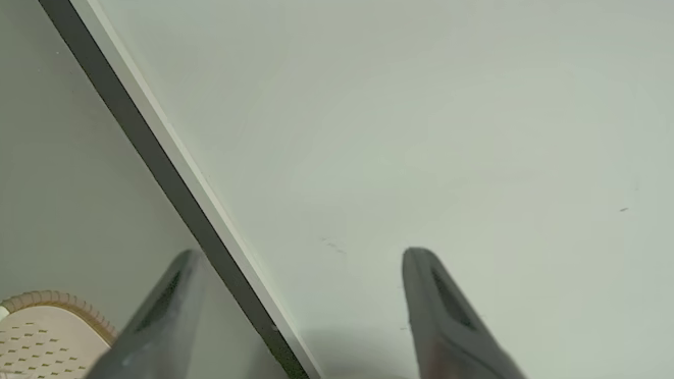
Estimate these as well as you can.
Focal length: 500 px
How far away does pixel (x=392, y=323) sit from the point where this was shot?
81.9 centimetres

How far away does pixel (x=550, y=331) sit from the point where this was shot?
79.2 centimetres

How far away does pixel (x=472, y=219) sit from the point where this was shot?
69.7 centimetres

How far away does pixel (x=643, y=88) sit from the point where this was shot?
58.5 centimetres

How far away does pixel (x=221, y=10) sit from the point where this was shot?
58.4 centimetres

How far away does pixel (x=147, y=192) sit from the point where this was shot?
69.3 centimetres

